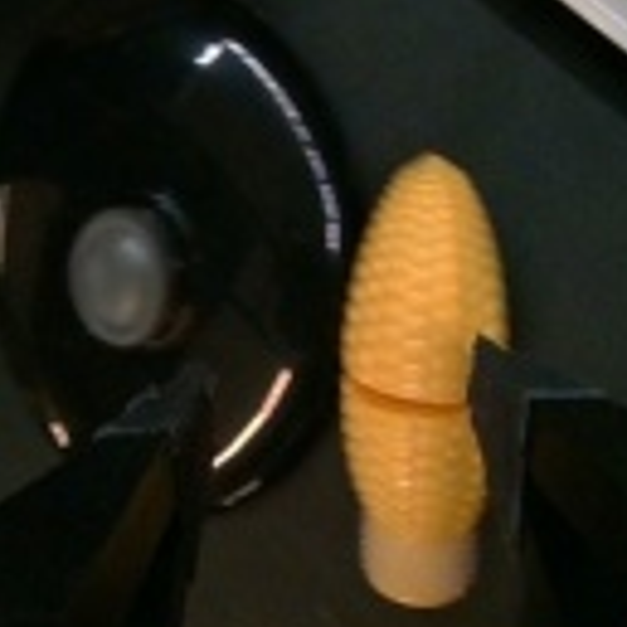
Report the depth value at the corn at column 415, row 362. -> Estimated at 0.172 meters.
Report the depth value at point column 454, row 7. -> Estimated at 0.188 meters.
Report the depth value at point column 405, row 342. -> Estimated at 0.173 meters.
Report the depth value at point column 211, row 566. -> Estimated at 0.238 meters.
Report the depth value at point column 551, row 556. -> Estimated at 0.119 meters.
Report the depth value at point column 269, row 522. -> Estimated at 0.230 meters.
